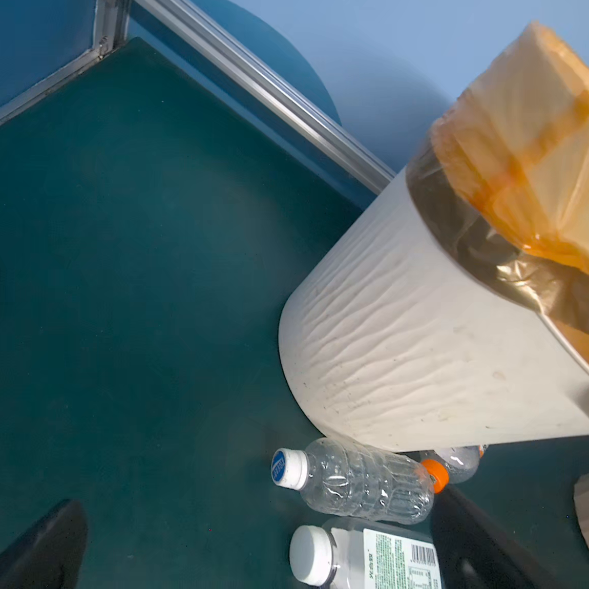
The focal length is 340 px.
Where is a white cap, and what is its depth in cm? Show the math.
Pixel: (310, 553)
Endpoints: (289, 555), (332, 555)
Span in pixels = 332 - 289 = 43 px
True span ≈ 3.8 cm
Distance from the camera = focal length * true span / span in pixels = 340 * 3.8 / 43 = 30.0 cm
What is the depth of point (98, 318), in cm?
31.1
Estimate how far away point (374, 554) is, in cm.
30.1
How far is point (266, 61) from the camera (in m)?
0.477
